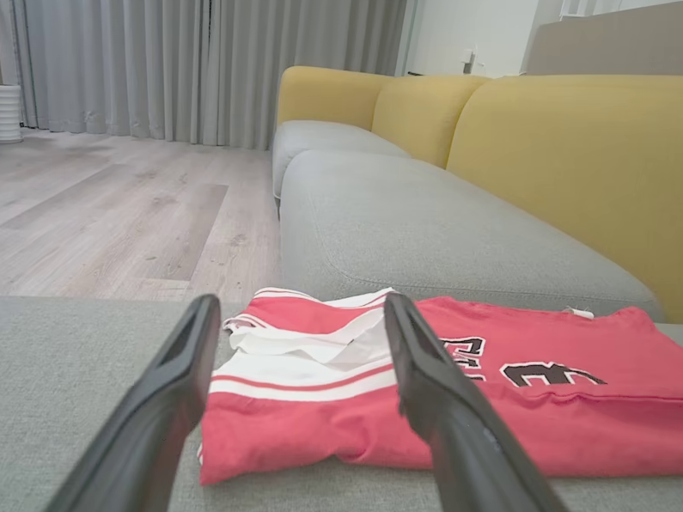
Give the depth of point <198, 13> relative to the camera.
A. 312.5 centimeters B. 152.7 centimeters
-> A
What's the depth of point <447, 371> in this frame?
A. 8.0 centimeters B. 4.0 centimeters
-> A
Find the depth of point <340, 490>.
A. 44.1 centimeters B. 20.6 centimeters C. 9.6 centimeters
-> B
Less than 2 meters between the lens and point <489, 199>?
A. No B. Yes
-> B
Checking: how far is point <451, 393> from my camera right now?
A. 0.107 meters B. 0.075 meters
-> B
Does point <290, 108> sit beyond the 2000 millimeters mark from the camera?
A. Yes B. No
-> A
